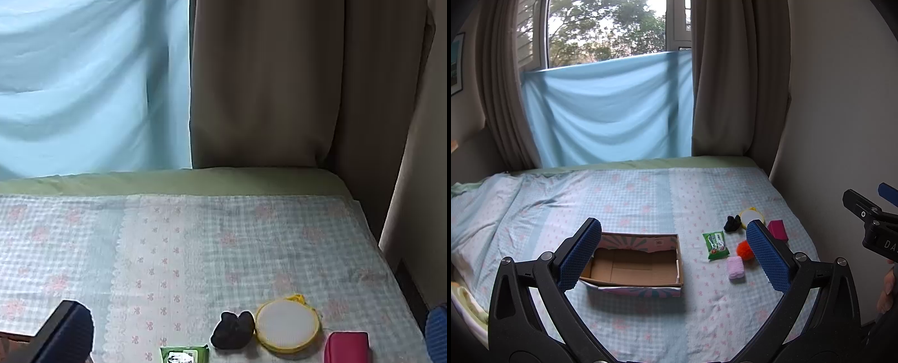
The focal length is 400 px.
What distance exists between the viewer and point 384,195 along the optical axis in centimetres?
104.3

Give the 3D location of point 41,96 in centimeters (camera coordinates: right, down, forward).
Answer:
(-56.8, -26.7, 112.4)

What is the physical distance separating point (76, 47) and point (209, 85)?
44.2 cm

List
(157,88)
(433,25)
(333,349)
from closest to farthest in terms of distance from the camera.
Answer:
(333,349)
(433,25)
(157,88)

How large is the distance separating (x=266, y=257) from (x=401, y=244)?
458 millimetres

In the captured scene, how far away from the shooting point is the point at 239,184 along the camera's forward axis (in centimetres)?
98.6

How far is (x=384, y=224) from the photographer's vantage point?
1.100 m

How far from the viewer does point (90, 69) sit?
3.609 ft

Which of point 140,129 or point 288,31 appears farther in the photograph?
point 140,129

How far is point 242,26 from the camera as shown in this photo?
0.858 metres

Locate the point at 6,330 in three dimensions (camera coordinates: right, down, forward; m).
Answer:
(-0.406, 0.268, 0.617)

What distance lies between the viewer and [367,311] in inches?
25.52

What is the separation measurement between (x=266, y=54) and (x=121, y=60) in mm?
460

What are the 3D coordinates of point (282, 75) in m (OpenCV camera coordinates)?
(0.135, -0.246, 0.895)

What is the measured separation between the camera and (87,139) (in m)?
1.221

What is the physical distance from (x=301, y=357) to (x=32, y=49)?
107.6 centimetres

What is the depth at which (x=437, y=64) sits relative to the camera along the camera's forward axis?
0.788 metres

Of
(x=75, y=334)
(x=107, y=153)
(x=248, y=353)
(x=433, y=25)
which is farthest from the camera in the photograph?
(x=107, y=153)

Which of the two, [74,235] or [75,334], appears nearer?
[75,334]

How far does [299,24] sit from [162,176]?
505 mm

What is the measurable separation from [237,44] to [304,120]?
0.249 m

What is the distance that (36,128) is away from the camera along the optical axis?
3.875ft

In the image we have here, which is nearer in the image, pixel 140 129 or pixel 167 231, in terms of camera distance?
pixel 167 231
